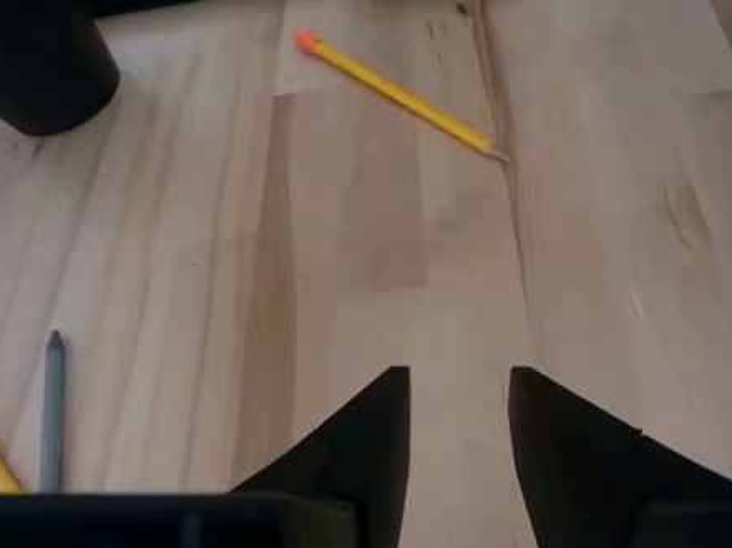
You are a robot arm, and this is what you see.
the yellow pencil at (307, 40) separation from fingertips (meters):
0.33
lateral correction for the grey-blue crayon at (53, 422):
left
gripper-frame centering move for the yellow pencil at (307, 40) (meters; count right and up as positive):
(-0.09, 0.10)
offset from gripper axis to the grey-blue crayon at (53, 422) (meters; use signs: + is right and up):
(-0.19, -0.09)
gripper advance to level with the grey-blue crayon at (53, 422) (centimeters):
13
